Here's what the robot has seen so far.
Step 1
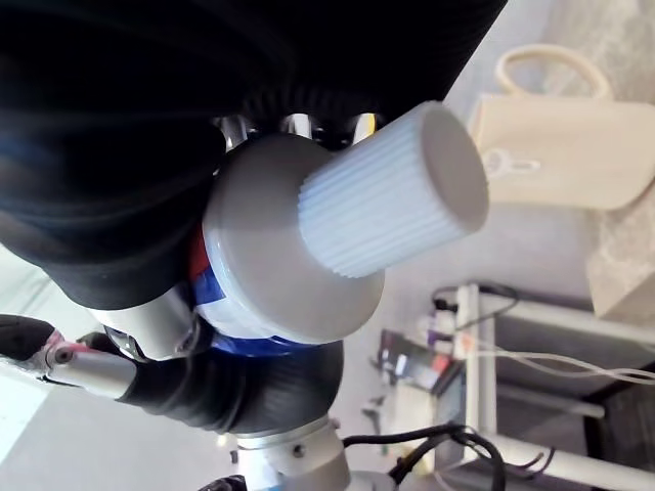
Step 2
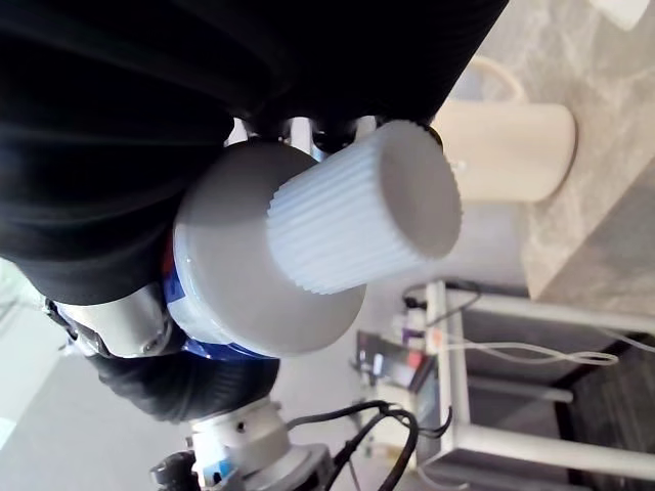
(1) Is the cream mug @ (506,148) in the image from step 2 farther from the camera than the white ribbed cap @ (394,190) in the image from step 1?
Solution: Yep
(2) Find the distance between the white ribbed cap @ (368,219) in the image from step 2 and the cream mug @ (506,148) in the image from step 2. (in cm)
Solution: 22.0
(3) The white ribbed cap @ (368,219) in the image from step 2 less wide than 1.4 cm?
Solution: Nope
